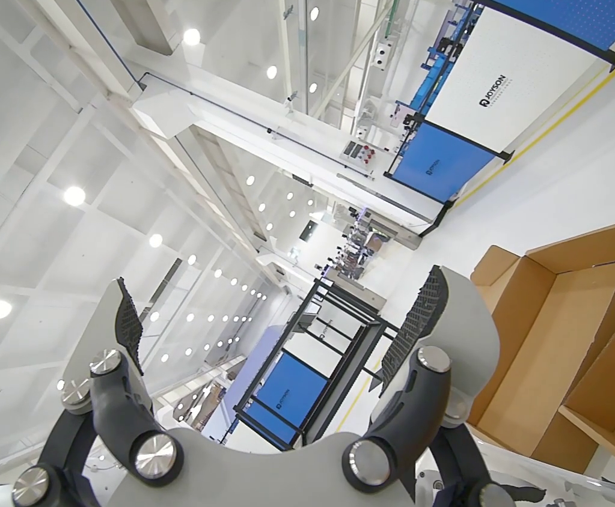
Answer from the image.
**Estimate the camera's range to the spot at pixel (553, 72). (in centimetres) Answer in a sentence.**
The camera sees the spot at pixel (553, 72) at a depth of 253.6 centimetres.

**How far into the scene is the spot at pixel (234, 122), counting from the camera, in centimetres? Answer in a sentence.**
The distance between the lens and the spot at pixel (234, 122) is 364.1 centimetres.

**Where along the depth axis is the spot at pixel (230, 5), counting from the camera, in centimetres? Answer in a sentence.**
From the lens, the spot at pixel (230, 5) is about 382.0 centimetres away.

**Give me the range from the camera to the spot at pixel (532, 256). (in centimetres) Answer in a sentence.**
Measured from the camera, the spot at pixel (532, 256) is 53.9 centimetres away.

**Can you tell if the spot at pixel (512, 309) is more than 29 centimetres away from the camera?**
yes

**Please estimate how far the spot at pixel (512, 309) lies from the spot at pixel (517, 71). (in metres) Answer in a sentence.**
The Euclidean distance from the spot at pixel (512, 309) to the spot at pixel (517, 71) measures 3.162 metres.

